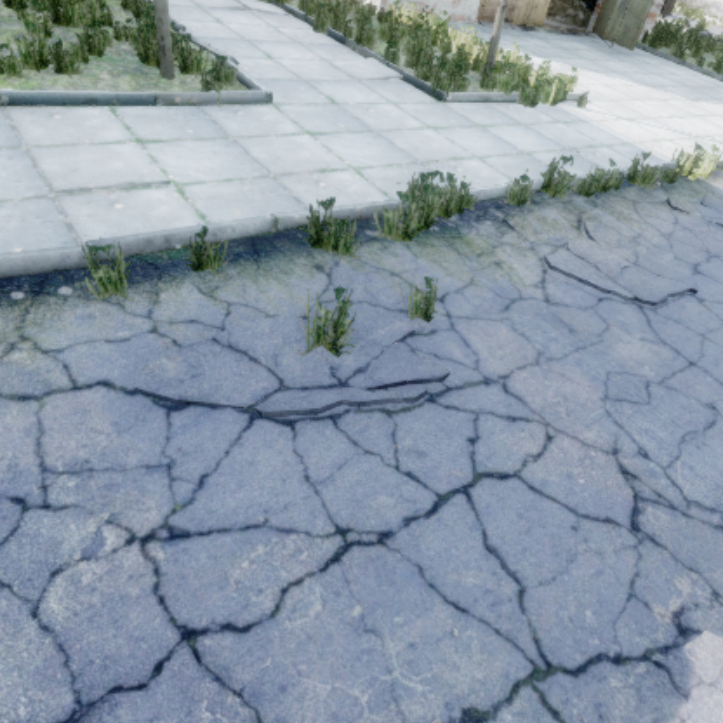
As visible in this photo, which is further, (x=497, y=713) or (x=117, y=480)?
(x=117, y=480)

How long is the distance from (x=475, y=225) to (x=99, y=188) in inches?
140

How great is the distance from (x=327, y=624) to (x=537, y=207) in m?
5.44

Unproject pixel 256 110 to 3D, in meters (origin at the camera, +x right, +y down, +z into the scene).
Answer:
(-1.31, -3.23, 7.29)

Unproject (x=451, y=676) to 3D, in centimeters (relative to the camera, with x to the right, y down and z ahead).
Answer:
(40, 139, 243)

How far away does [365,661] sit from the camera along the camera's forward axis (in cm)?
245

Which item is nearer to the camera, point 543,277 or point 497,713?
point 497,713

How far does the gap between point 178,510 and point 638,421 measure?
3088mm

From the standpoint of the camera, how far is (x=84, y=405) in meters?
3.31

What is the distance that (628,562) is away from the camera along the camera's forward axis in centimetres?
297

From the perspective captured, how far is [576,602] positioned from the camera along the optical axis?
9.05 ft

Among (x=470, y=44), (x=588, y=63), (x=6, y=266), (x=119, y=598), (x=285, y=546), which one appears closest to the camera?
(x=119, y=598)

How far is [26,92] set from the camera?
6.14 metres

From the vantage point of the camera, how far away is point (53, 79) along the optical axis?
22.7 ft

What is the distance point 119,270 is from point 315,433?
1877 millimetres

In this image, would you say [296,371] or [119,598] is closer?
[119,598]

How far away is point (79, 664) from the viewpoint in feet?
7.65

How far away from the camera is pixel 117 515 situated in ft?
9.29

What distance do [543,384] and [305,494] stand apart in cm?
198

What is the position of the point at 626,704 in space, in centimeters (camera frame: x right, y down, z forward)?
(120, 155, 242)

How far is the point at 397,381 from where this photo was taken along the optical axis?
12.3ft

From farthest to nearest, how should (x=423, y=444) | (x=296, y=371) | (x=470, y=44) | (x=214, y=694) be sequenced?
(x=470, y=44)
(x=296, y=371)
(x=423, y=444)
(x=214, y=694)

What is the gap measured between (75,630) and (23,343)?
1911 mm
